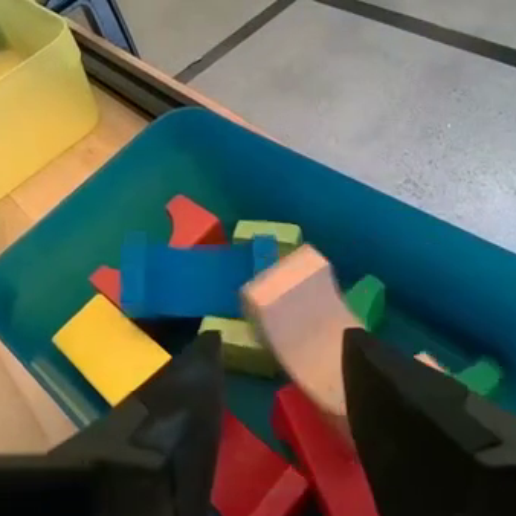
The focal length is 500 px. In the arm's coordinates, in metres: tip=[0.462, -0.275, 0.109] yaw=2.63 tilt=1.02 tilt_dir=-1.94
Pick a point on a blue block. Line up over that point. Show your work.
Blue block: pixel (180, 281)
Where the gripper would land: (309, 451)
Offset right in the picture ~ -0.046 m
Offset up in the picture ~ 0.070 m
Picture right, in the arm's axes = (cos(yaw), sin(yaw)) = (cos(2.63), sin(2.63)) = (-0.872, 0.490)
Picture up, in the arm's axes = (-sin(yaw), cos(yaw)) = (-0.490, -0.872)
Move = offset right * picture right + offset up * picture up = -0.046 * (-0.872, 0.490) + 0.070 * (-0.490, -0.872) = (0.006, -0.084) m
Target = tip + move = (0.462, -0.275) + (0.006, -0.084) = (0.468, -0.359) m
Length of the move = sqrt(0.006**2 + (-0.084)**2) = 0.084 m
Lined up before moving (within 0.02 m)? 0.084 >= 0.02, so no
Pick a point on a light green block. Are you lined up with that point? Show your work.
Light green block: pixel (246, 356)
Where the gripper would land: (309, 451)
Offset right in the picture ~ -0.023 m
Offset up in the picture ~ 0.042 m
Picture right, in the arm's axes = (cos(yaw), sin(yaw)) = (cos(2.63), sin(2.63)) = (-0.872, 0.490)
Picture up, in the arm's axes = (-sin(yaw), cos(yaw)) = (-0.490, -0.872)
Move = offset right * picture right + offset up * picture up = -0.023 * (-0.872, 0.490) + 0.042 * (-0.490, -0.872) = (-0.001, -0.048) m
Target = tip + move = (0.462, -0.275) + (-0.001, -0.048) = (0.461, -0.323) m
Length of the move = sqrt((-0.001)**2 + (-0.048)**2) = 0.048 m
Lined up (within 0.02 m)? 0.048 >= 0.02, so no
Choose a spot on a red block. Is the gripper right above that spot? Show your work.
Red block: pixel (258, 495)
Where the gripper would land: (309, 451)
Offset right in the picture ~ -0.019 m
Offset up in the picture ~ -0.011 m
Picture right, in the arm's axes = (cos(yaw), sin(yaw)) = (cos(2.63), sin(2.63)) = (-0.872, 0.490)
Picture up, in the arm's axes = (-sin(yaw), cos(yaw)) = (-0.490, -0.872)
Move = offset right * picture right + offset up * picture up = -0.019 * (-0.872, 0.490) + (-0.011) * (-0.490, -0.872) = (0.022, 0.000) m
Target = tip + move = (0.462, -0.275) + (0.022, 0.000) = (0.484, -0.275) m
Length of the move = sqrt(0.022**2 + 0.000**2) = 0.022 m
Lined up (within 0.02 m)? 0.022 >= 0.02, so no
